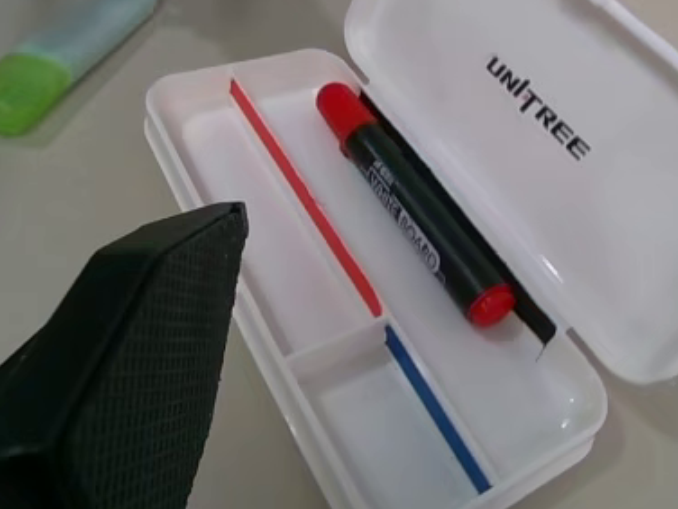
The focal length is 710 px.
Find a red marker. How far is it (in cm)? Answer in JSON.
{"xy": [448, 249], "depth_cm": 25.2}
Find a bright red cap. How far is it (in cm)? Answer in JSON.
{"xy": [339, 103], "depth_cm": 30.1}
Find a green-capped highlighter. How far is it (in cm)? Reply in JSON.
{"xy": [27, 82], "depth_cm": 28.0}
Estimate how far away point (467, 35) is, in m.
0.272
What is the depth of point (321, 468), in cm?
20.5
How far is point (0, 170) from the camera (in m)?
0.265
